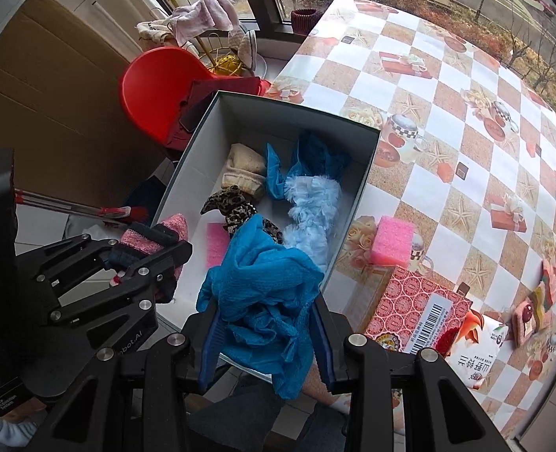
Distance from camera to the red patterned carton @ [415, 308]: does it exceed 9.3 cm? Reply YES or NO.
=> YES.
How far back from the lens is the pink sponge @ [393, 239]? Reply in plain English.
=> 25.9 cm, roughly.
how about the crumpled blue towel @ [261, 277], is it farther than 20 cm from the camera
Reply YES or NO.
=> NO.
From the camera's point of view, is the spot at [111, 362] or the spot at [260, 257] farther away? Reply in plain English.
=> I think the spot at [260, 257].
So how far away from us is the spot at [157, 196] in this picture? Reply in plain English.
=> Approximately 100.6 cm.
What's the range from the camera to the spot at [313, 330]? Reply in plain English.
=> Close to 9.5 cm.
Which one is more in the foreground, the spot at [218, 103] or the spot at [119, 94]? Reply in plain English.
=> The spot at [218, 103] is the nearer one.
